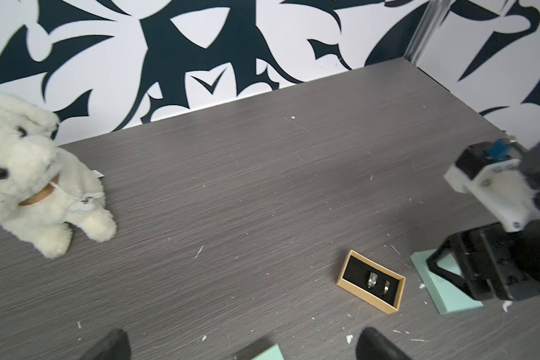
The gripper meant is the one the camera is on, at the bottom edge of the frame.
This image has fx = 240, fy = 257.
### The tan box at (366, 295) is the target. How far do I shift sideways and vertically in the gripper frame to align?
You'd move 0.175 metres right and 0.162 metres down.

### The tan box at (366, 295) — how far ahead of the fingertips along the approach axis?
It's 0.179 metres.

